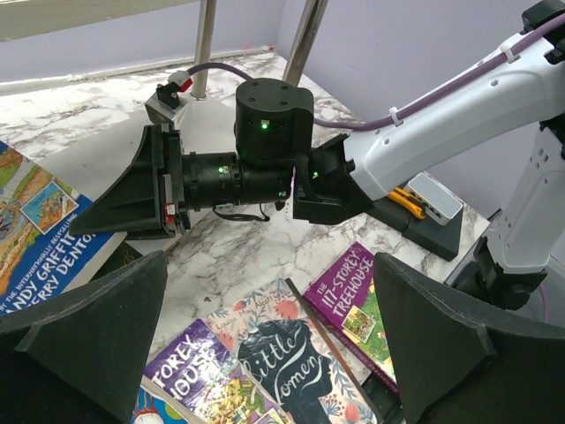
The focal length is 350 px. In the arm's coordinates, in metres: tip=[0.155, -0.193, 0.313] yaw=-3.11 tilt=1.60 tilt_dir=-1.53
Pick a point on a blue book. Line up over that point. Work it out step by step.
Blue book: at (46, 262)
Spot straight below the gripper: (206, 406)
Gap right in the picture ≈ -0.159 m
Gap up in the picture ≈ 0.083 m
Picture right, in the arm's axes = (cos(yaw), sin(yaw)) = (cos(-3.11), sin(-3.11)) = (-1.000, -0.032)
Picture up, in the arm's axes = (-sin(yaw), cos(yaw)) = (0.032, -1.000)
Move = gap right · picture right + gap up · picture up = -0.159 · (-1.000, -0.032) + 0.083 · (0.032, -1.000) = (0.162, -0.078) m
Target = tip + move = (0.155, -0.193) + (0.162, -0.078) = (0.317, -0.271) m
Distance to move = √(0.162² + (-0.078)²) = 0.180 m
Already lined up (within 0.02 m)? 0.180 ≥ 0.02, so no
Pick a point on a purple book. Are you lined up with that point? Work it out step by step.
Purple book: at (342, 298)
Spot straight below the gripper: (206, 406)
Gap right in the picture ≈ 0.168 m
Gap up in the picture ≈ 0.153 m
Picture right, in the arm's axes = (cos(yaw), sin(yaw)) = (cos(-3.11), sin(-3.11)) = (-1.000, -0.032)
Picture up, in the arm's axes = (-sin(yaw), cos(yaw)) = (0.032, -1.000)
Move = gap right · picture right + gap up · picture up = 0.168 · (-1.000, -0.032) + 0.153 · (0.032, -1.000) = (-0.163, -0.158) m
Target = tip + move = (0.155, -0.193) + (-0.163, -0.158) = (-0.008, -0.351) m
Distance to move = √((-0.163)² + (-0.158)²) = 0.227 m
Lined up (within 0.02 m)? 0.227 ≥ 0.02, so no
